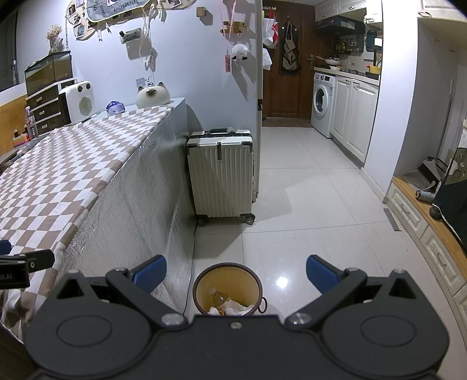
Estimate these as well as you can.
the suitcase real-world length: 525mm
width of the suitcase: 338mm
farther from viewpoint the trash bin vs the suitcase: the suitcase
